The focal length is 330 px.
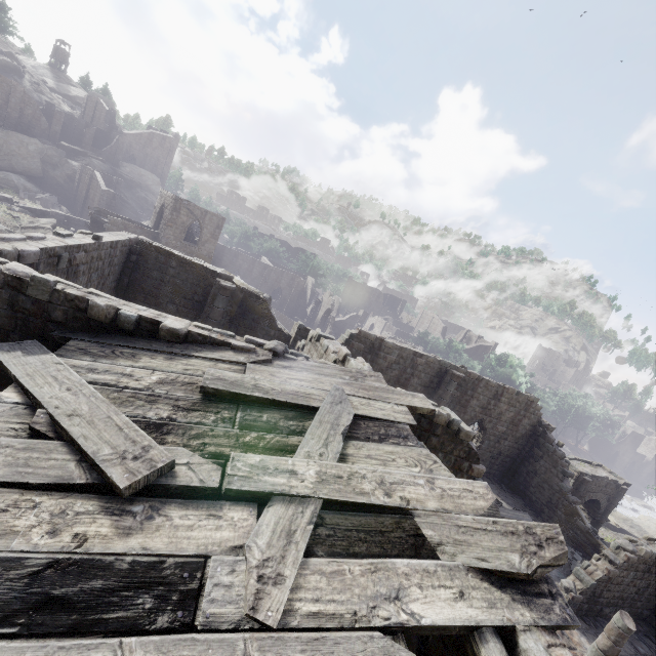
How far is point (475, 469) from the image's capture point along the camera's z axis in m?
10.5

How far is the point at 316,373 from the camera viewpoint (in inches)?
310

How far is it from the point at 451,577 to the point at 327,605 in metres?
1.64

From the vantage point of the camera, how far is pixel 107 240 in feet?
40.4

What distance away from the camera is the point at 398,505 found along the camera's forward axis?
4.81 m

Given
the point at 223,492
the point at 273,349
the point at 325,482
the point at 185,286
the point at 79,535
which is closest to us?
the point at 79,535

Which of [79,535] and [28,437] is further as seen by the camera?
[28,437]

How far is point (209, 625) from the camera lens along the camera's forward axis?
121 inches

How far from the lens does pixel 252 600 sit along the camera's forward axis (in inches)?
129

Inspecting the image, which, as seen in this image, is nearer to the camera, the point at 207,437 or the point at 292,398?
the point at 207,437

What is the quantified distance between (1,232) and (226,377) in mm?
35979

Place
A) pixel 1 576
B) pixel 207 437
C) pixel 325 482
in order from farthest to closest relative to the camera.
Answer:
pixel 207 437 > pixel 325 482 > pixel 1 576

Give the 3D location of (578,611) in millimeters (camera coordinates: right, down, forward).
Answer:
(11037, 12482, 14445)

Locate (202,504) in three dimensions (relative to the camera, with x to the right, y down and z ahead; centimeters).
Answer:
(-157, 221, 410)

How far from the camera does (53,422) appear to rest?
180 inches

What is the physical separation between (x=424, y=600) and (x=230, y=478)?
8.96ft

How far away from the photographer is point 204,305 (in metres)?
16.7

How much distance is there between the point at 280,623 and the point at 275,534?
852 millimetres

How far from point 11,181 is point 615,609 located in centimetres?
7222

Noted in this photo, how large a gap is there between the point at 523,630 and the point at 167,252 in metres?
16.9

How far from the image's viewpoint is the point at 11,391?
5.05m

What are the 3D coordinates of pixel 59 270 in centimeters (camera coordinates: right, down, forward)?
(-797, -172, 976)

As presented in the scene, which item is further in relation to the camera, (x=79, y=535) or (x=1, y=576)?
(x=79, y=535)
